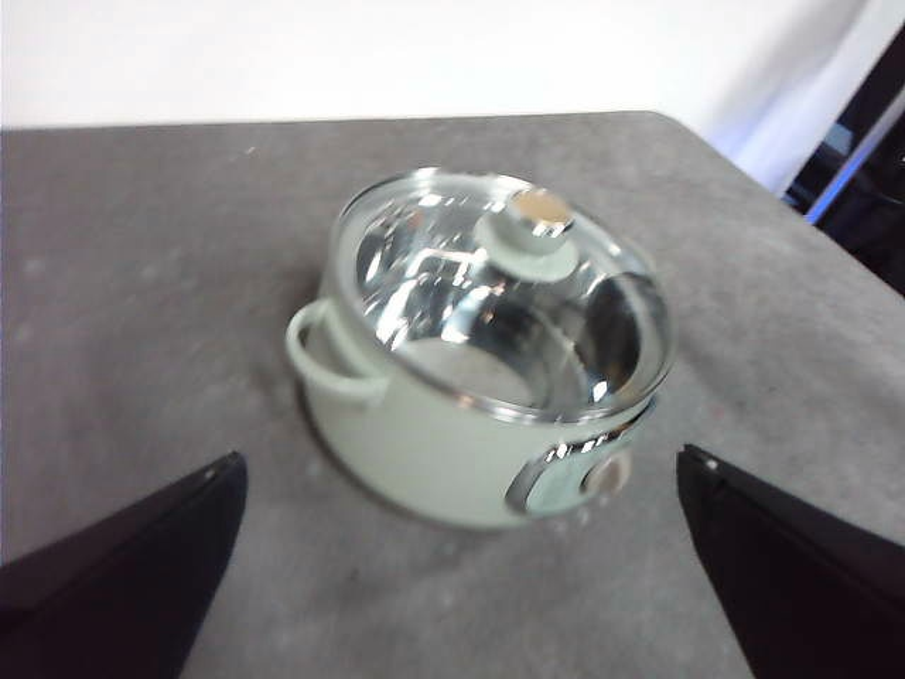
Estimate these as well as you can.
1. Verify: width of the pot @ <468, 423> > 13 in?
No
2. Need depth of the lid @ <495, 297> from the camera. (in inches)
20.5 in
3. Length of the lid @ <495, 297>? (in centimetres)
23.0 cm
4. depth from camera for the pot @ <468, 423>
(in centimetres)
35.5 cm
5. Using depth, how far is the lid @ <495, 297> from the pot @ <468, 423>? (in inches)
7.3 in
